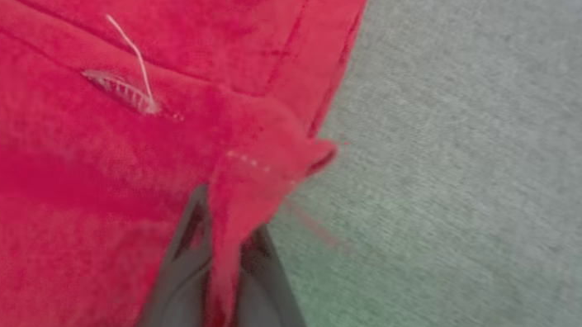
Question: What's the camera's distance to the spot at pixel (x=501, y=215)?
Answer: 15.1 centimeters

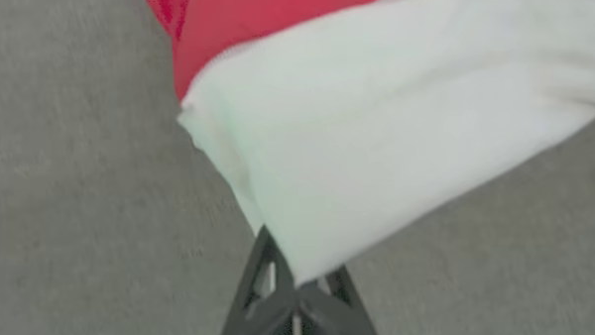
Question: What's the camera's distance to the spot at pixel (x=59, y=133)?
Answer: 21.6 centimeters

